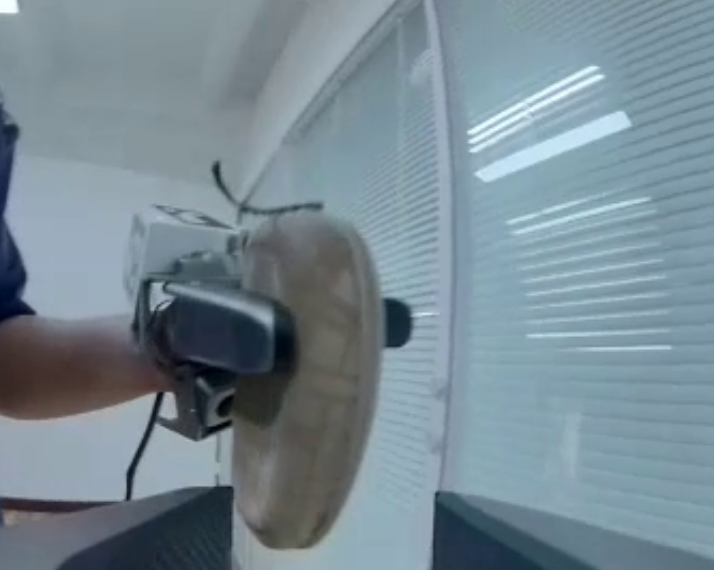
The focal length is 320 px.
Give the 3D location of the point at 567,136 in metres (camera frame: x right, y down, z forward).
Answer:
(0.331, -0.242, 0.456)

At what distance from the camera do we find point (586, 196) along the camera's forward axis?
421mm

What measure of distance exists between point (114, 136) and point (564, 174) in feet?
9.460

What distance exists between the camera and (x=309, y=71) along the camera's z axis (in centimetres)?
150.8

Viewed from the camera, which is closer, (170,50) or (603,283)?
(603,283)

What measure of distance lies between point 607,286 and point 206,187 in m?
2.589

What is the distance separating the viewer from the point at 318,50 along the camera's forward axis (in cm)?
146.4

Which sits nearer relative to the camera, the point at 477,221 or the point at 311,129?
the point at 477,221

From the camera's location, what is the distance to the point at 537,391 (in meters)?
0.423

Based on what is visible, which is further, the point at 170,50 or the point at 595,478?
the point at 170,50

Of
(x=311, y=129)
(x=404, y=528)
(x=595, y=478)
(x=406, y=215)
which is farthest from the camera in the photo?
(x=311, y=129)

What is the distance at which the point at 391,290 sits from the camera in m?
0.744

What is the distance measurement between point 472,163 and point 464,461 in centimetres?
54.6

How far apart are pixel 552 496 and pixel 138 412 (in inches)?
97.79

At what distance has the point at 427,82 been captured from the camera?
2.515ft

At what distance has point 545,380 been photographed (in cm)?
41.7

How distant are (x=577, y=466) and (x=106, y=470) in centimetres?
274.3

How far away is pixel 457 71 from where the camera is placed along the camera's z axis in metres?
0.681

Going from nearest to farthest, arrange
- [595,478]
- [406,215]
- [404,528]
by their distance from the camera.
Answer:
[595,478] → [404,528] → [406,215]

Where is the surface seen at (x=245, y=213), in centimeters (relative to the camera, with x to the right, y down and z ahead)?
(-81.2, -54.4, 230.8)

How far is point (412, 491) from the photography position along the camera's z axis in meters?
0.549

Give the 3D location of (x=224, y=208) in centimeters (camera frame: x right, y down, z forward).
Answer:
(-102.0, -61.2, 239.7)

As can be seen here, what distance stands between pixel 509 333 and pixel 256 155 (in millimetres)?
2235
